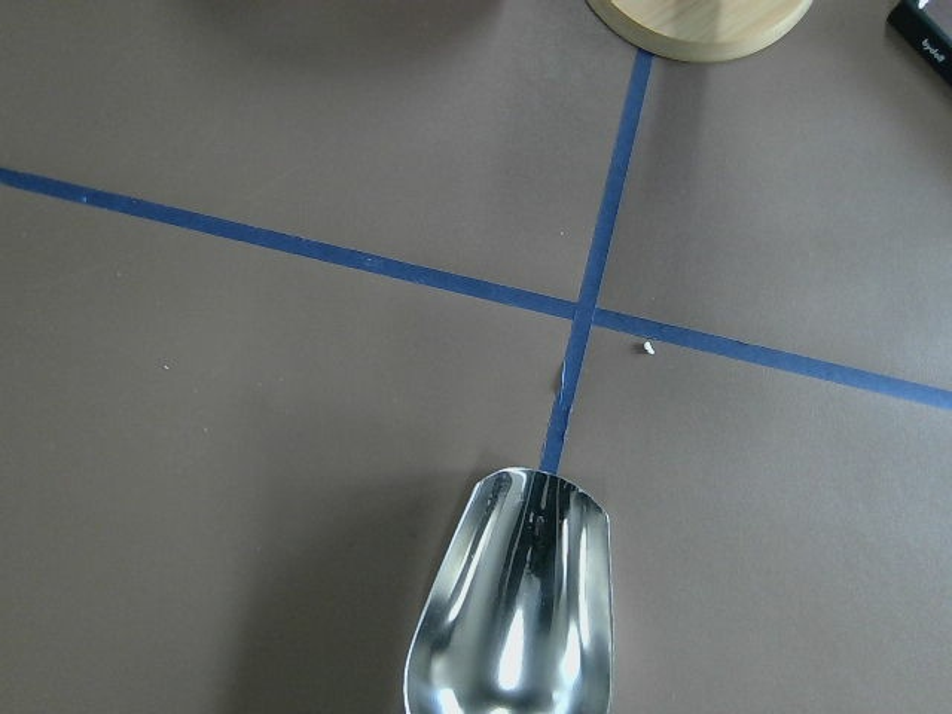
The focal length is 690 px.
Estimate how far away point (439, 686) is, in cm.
32.5
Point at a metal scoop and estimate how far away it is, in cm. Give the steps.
Location: (513, 631)
Opposite edges: (432, 591), (610, 591)
Apparent size = 610 - 432 = 178 px
True size ≈ 9.0 cm
Depth = focal length * true size / apparent size = 690 * 9.0 / 178 = 34.9 cm
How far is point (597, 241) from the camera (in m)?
0.384
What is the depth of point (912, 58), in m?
0.398
